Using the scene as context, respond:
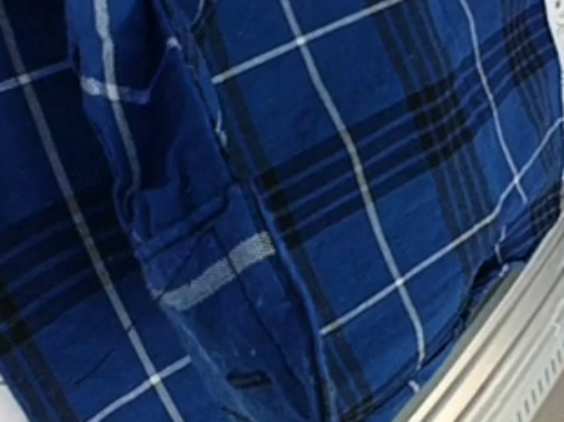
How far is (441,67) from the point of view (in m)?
0.28

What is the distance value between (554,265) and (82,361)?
14.25 inches

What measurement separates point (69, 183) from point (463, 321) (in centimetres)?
24.6

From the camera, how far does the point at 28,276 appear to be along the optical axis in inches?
7.90

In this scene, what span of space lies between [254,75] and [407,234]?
0.11m

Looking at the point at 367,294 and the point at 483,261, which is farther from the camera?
the point at 483,261

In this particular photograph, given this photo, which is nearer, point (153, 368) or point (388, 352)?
point (153, 368)

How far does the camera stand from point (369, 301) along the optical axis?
289 mm

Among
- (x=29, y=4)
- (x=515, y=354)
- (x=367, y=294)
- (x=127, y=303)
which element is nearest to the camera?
(x=29, y=4)

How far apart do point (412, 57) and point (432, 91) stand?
0.02 m

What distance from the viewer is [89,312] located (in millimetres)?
218

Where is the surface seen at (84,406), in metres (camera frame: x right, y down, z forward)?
(-0.074, 0.074, 0.218)

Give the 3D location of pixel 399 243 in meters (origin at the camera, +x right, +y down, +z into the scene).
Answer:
(0.056, 0.016, 0.293)

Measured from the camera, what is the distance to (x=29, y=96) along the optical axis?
19.4 centimetres

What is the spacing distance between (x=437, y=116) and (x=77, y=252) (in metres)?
0.18

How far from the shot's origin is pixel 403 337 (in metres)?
0.30

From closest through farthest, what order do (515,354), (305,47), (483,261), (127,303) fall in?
(127,303), (305,47), (483,261), (515,354)

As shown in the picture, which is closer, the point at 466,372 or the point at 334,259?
the point at 334,259

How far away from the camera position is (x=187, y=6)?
22.1 centimetres

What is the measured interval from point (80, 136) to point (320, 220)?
0.367ft

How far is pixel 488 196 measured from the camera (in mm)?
316

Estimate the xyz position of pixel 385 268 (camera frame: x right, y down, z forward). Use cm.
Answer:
(4.9, 2.8, 29.1)

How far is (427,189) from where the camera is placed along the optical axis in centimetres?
29.5
